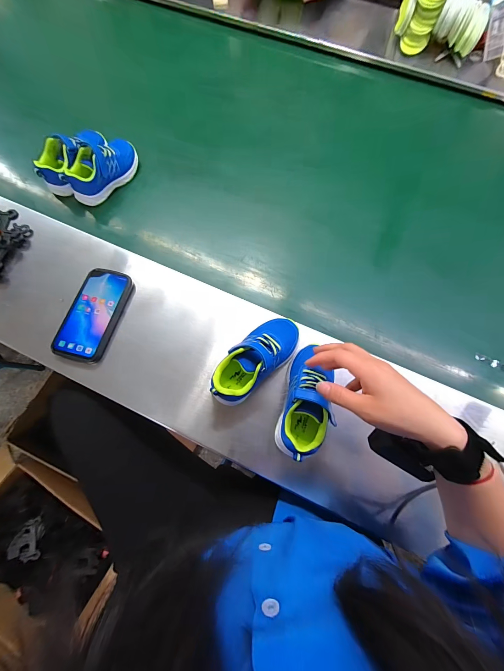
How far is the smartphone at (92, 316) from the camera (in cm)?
44.4
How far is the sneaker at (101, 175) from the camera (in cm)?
55.0
